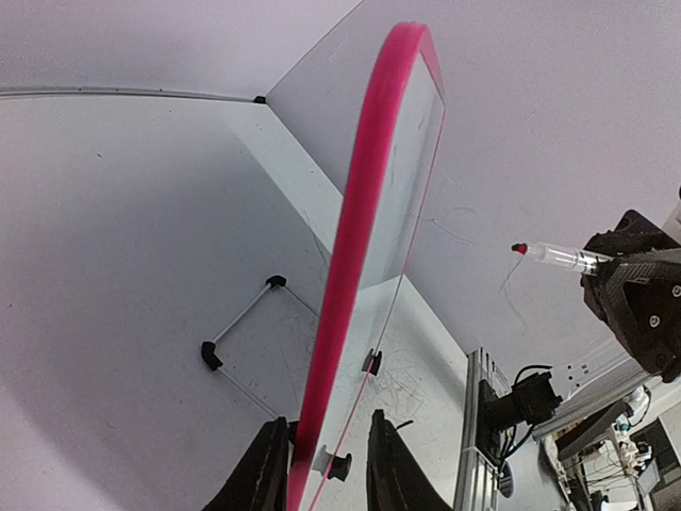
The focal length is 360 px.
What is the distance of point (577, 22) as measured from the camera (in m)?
0.50

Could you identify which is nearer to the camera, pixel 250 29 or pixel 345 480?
pixel 345 480

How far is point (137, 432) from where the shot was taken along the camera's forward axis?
20.1 cm

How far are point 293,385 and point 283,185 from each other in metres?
0.33

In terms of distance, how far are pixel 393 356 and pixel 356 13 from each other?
0.66 meters

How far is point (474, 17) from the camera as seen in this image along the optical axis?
572mm

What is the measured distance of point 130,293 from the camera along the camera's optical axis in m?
0.26

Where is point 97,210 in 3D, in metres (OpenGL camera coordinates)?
(-0.210, 0.035, -0.279)

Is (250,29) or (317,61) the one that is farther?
(317,61)

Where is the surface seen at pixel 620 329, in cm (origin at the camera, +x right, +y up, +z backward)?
(14.8, -4.1, -14.1)

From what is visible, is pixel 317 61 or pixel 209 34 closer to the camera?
pixel 209 34

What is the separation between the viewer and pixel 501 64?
581mm

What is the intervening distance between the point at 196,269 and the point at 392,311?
0.36 metres

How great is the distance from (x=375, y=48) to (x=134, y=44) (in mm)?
468

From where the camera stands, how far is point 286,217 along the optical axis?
0.52 meters

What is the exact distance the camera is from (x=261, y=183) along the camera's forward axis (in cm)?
52.2

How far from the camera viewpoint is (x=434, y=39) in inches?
24.07
